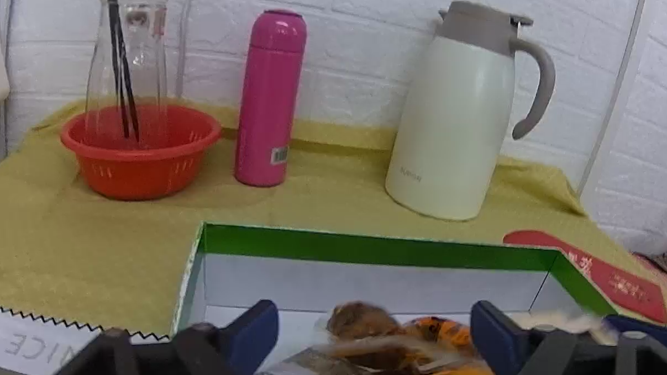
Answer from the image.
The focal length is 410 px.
the pink flask depth estimate (metres): 0.436
dist the orange-red bowl at (139, 155) to the green-rimmed white box at (371, 240) (metres): 0.232
the green-rimmed white box or the orange-red bowl farther away: orange-red bowl
the white jug z-depth (metres): 0.465
true width of the white jug (metres): 0.152
